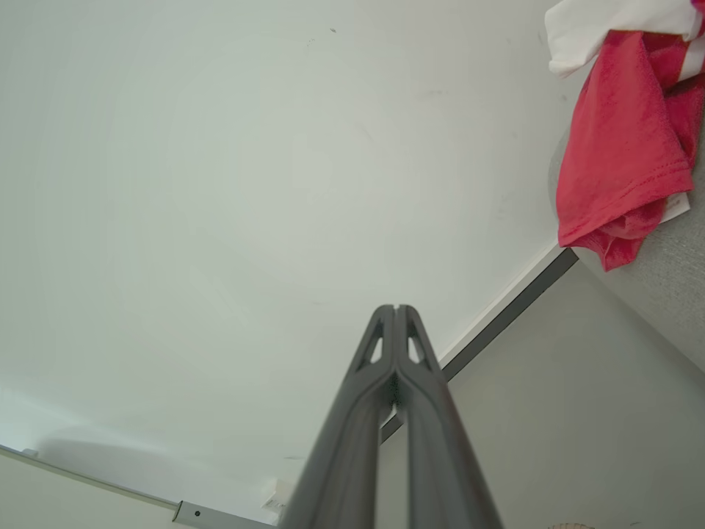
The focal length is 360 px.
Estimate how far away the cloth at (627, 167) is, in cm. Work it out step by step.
Real size: about 15.6 cm
Endpoints: (607, 270), (655, 34)
Apparent size = sqrt((655 - 607)^2 + (270 - 34)^2) = 241 px
Distance = focal length * real size / apparent size = 360 * 15.6 / 241 = 23.3 cm
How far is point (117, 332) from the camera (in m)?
0.72
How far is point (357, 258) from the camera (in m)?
0.68
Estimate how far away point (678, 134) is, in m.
0.20
